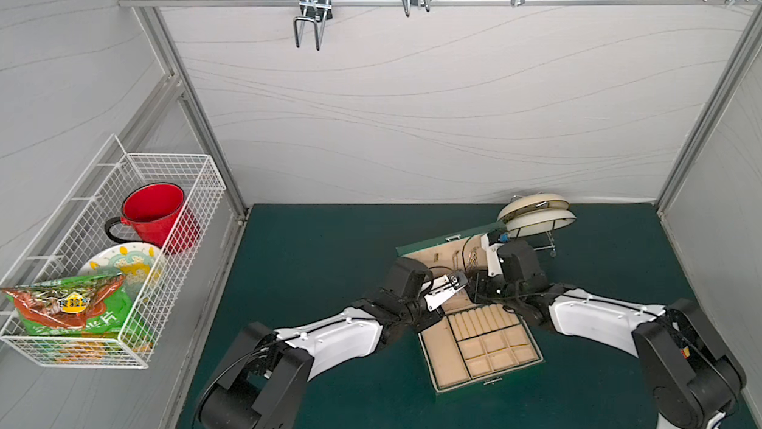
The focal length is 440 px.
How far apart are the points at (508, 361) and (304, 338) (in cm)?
48.8
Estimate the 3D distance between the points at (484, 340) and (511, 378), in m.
0.09
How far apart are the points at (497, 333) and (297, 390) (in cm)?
53.1
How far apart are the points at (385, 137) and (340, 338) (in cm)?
64.3
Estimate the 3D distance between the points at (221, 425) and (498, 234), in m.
0.57
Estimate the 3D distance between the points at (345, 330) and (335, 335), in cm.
2.7
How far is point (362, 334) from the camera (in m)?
0.63
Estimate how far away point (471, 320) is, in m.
0.95
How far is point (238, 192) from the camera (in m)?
1.21
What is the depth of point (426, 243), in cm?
88.3
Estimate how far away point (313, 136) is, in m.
1.08
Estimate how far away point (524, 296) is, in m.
0.76
